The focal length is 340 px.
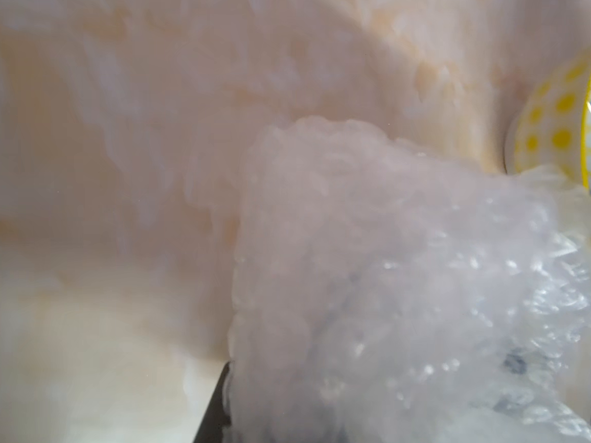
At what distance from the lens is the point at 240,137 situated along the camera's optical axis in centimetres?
13.2

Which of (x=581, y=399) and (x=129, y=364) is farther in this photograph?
(x=581, y=399)

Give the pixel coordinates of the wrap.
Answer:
(383, 292)

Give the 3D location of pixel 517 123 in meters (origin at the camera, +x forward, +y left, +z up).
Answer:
(0.208, -0.127, 0.054)

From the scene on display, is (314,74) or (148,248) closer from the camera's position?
(148,248)

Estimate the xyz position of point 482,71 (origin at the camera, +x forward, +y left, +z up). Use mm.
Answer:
(198, -104, 80)

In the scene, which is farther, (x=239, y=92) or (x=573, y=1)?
(x=573, y=1)

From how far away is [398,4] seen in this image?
0.540 ft

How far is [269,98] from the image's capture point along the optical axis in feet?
0.45

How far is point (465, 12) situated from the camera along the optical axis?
0.19 meters

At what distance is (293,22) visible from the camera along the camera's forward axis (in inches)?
5.45

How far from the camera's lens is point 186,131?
12.2 centimetres

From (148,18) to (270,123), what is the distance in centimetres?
5.7

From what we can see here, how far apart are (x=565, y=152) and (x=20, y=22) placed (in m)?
0.23

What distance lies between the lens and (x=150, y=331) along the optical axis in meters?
0.12

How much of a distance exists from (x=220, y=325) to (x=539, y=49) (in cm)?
24.5

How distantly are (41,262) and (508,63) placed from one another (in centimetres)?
25.2

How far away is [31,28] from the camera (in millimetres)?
96
